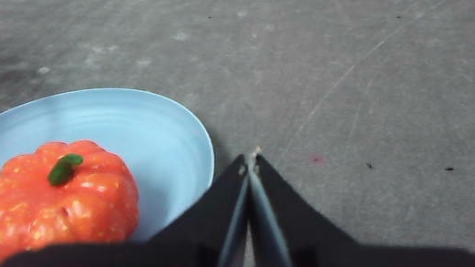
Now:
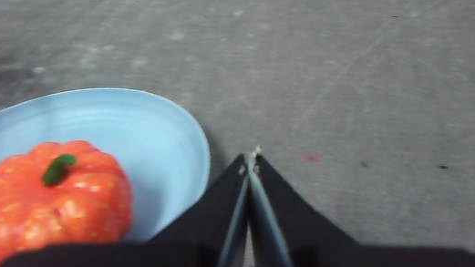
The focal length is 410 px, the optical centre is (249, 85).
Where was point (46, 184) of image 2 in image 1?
[53, 184]
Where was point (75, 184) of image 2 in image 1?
[81, 184]
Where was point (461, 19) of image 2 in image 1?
[466, 20]
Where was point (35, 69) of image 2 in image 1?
[40, 69]
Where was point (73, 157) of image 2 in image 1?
[79, 157]
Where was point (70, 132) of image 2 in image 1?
[75, 132]
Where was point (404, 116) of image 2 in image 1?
[409, 117]
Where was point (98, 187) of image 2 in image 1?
[105, 187]
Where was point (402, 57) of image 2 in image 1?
[407, 58]
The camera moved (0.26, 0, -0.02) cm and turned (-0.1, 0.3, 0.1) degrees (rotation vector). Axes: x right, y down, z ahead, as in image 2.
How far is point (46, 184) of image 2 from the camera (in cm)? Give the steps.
Same point in image 1: (53, 184)
Lens distortion: small
With the camera's turn undone = (53, 184) rotated by (0.1, -0.3, -0.1) degrees = (51, 184)
Shift in x = 51 - 46 = 5 px, too small to triangulate
Depth ≈ 21.0 cm
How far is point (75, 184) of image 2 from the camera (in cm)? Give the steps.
Same point in image 1: (81, 184)
Lens distortion: small
With the camera's turn undone = (81, 184) rotated by (0.1, -0.3, -0.1) degrees = (79, 184)
Shift in x = 79 - 75 = 4 px, too small to triangulate
Depth ≈ 21.3 cm
